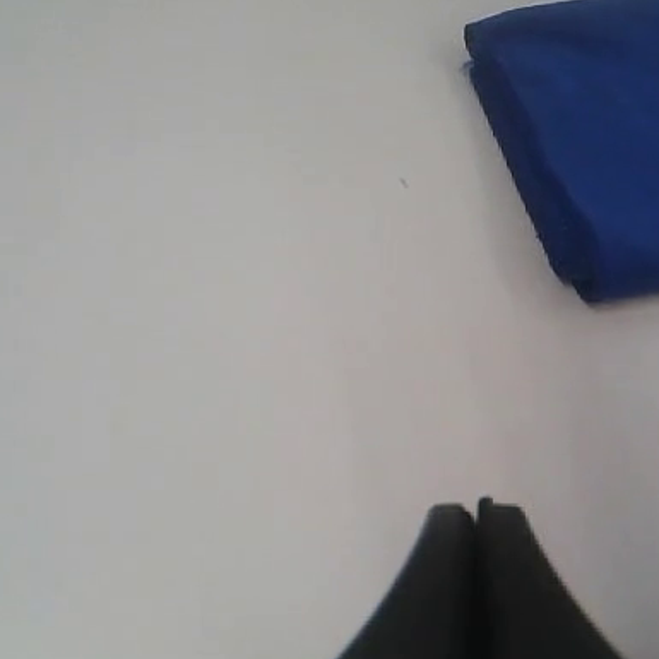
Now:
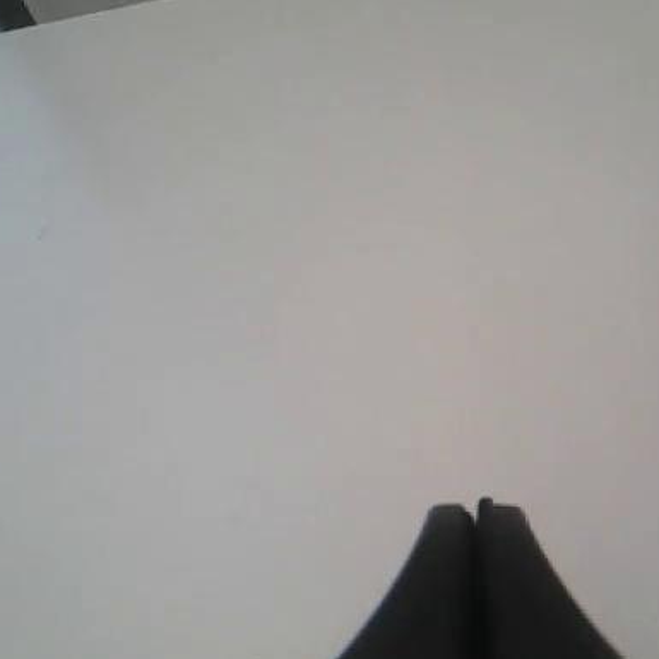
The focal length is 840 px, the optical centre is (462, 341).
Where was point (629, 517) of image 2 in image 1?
[298, 647]
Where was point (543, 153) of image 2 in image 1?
[216, 159]
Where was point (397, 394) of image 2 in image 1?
[41, 505]
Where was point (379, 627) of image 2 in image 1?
on the gripper
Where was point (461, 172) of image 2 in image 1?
[117, 179]
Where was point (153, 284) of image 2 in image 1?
out of view
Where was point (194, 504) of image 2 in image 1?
out of view
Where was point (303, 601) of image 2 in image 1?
out of view
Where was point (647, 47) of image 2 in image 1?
[335, 16]
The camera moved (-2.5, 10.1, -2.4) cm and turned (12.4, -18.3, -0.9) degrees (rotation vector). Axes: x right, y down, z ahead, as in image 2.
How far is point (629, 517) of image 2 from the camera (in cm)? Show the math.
Same point in image 1: (298, 647)
Lens distortion: small
Without the rotation = (298, 647) rotated by (-12.4, 18.3, 0.9) degrees = (560, 869)
Shift in y = 869 - 517 = 352 px
Pixels from centre = 869 - 341 = 528 px
Depth = (focal length · move down - pixels from centre · move ahead) / shift = (840 · 10.1 - 528 · (-2.4)) / 352 = (8484 - (-1267.2)) / 352 = 9751.2 / 352 = 27.7 cm
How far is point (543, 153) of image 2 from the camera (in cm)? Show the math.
Same point in image 1: (216, 159)
Lens distortion: small
Without the rotation = (216, 159) rotated by (-12.4, 18.3, 0.9) degrees = (496, 347)
Shift in y = 347 - 153 = 194 px
Pixels from centre = 347 - 341 = 6 px
Depth = (focal length · move down - pixels from centre · move ahead) / shift = (840 · 10.1 - 6 · (-2.4)) / 194 = (8484 - (-14.4)) / 194 = 8498.4 / 194 = 43.8 cm
